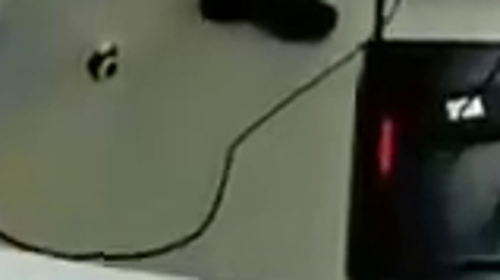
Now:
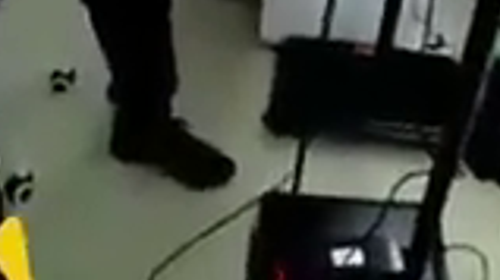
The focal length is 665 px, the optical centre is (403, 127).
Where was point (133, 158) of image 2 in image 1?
[223, 17]
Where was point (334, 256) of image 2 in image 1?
[450, 108]
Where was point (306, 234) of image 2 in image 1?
[417, 85]
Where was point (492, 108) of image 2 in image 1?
out of view
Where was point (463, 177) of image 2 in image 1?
out of view
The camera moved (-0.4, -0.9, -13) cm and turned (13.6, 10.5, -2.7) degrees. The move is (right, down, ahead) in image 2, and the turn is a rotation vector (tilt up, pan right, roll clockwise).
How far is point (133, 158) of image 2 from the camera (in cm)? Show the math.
Same point in image 1: (223, 17)
Lens distortion: too large to triangulate
Depth ≈ 132.7 cm
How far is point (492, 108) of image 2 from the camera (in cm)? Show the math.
Same point in image 1: out of view, so can't triangulate
Depth ≈ 148.8 cm
